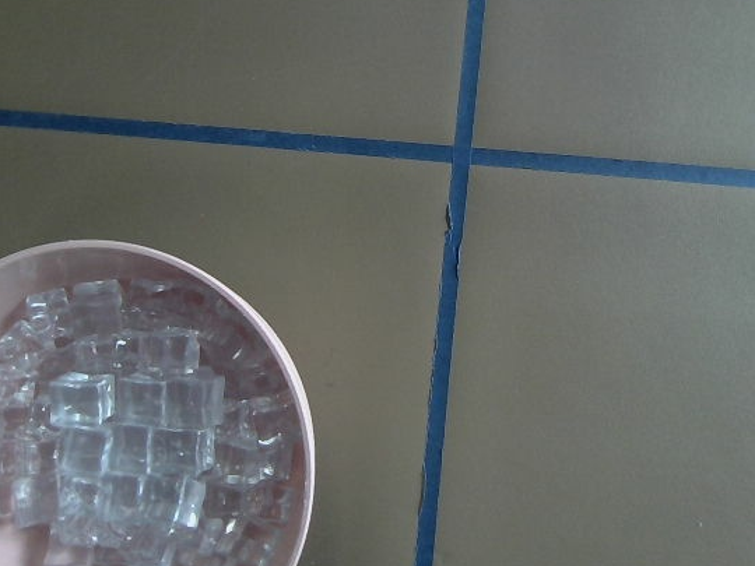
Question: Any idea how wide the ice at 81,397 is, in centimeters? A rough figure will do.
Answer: 3 centimeters.

